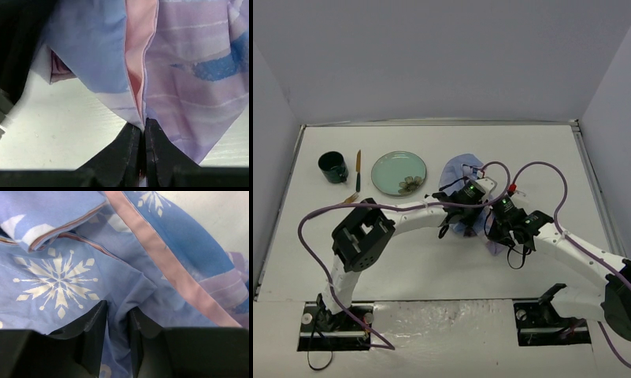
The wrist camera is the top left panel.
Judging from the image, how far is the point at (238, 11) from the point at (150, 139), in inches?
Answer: ~3.5 in
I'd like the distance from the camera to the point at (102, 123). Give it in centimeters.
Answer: ~22.3 cm
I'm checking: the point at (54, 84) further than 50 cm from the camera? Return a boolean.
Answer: False
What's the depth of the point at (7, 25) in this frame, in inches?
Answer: ~5.3 in
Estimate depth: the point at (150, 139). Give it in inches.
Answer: ~4.3 in
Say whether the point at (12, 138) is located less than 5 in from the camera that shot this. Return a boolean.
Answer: False
